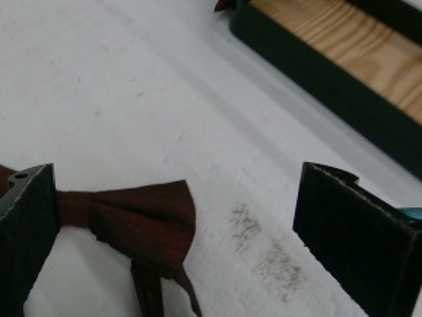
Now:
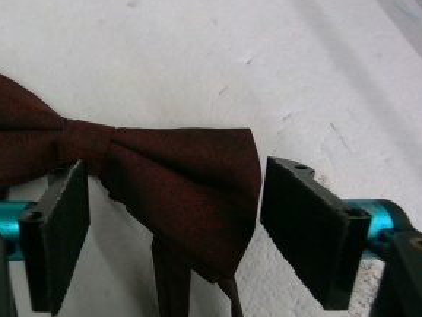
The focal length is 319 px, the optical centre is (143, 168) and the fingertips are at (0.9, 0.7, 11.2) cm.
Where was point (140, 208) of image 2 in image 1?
[117, 240]
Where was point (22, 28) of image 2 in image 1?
[27, 139]
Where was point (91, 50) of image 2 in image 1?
[73, 146]
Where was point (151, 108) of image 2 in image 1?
[118, 178]
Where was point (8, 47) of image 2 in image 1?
[18, 153]
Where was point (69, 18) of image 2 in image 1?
[57, 128]
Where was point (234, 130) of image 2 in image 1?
[175, 182]
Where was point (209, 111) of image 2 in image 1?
[158, 173]
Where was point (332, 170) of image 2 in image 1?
[248, 198]
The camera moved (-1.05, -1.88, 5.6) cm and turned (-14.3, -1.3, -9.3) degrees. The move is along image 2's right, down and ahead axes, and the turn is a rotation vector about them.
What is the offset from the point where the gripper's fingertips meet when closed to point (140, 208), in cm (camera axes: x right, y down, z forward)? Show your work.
Same point in image 1: (117, 240)
Lens distortion: small
Without the rotation = (117, 240) rotated by (14.3, 1.3, 9.3) degrees = (120, 155)
Disparity in y = 155 - 208 = -53 px
Pixels from centre = 155 - 168 = -13 px
Depth = (focal length · move down - pixels from centre · move ahead) / disparity = (319 · (-1.88) - (-13) · 5.6) / (-53) = (-599.72 - (-72.8)) / (-53) = -526.92 / (-53) = 9.9 cm
Right of the camera = (x - centre x) · depth / focal length = (140 - 143) · 9.9 / 319 = -0.1 cm
Down from the camera = (y - centre y) · depth / focal length = (208 - 168) · 9.9 / 319 = 1.2 cm
From the fingertips = (right, down, depth) - fingertips = (-0.1, 1.2, 9.9) - (0.9, 0.7, 11.2) = (-1.0, 0.5, -1.3) cm
Between the fingers? yes
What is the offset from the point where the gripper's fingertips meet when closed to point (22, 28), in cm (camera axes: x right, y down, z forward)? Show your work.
Same point in image 1: (27, 139)
Lens distortion: small
Without the rotation = (27, 139) rotated by (14.3, 1.3, 9.3) degrees = (41, 37)
Disparity in x = 41 - 22 = 19 px
Pixels from centre = 41 - 143 = -102 px
Depth = (focal length · move right - pixels from centre · move ahead) / disparity = (319 · (-1.05) - (-102) · 5.6) / 19 = (-334.95 - (-571.2)) / 19 = 236.25 / 19 = 12.4 cm
Right of the camera = (x - centre x) · depth / focal length = (22 - 143) · 12.4 / 319 = -4.7 cm
Down from the camera = (y - centre y) · depth / focal length = (28 - 168) · 12.4 / 319 = -5.4 cm
From the fingertips = (right, down, depth) - fingertips = (-4.7, -5.4, 12.4) - (0.9, 0.7, 11.2) = (-5.6, -6.1, 1.2) cm
Between the fingers? no
